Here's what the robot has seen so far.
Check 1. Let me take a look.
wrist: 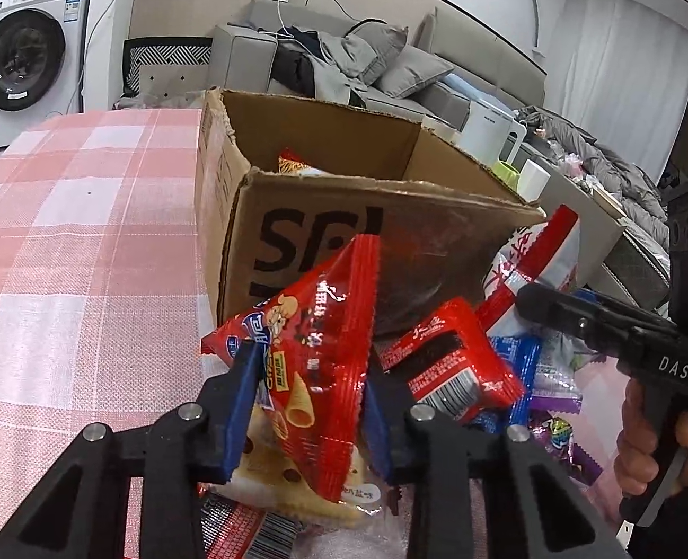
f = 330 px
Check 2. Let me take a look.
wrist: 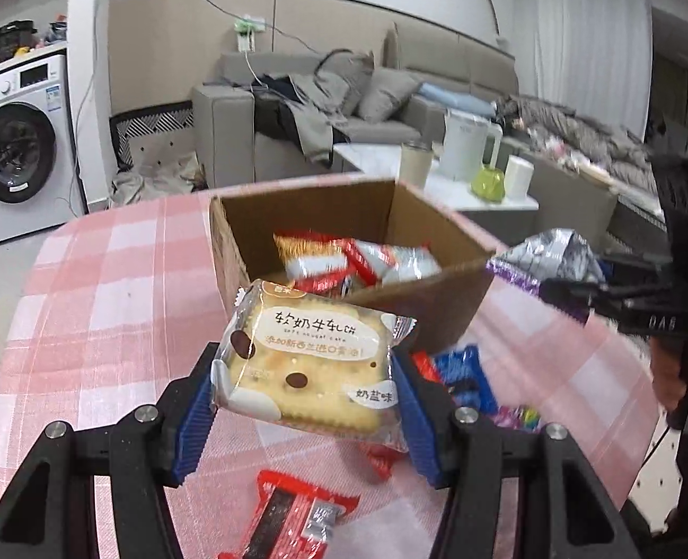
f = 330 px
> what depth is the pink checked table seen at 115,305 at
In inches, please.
14.7
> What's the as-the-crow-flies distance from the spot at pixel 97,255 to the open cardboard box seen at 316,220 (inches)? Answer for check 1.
8.5
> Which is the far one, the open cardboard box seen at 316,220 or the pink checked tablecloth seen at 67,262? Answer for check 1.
pink checked tablecloth
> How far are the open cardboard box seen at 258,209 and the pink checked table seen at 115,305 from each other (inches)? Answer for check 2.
9.7
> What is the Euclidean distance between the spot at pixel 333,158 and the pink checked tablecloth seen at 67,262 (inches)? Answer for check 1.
11.5
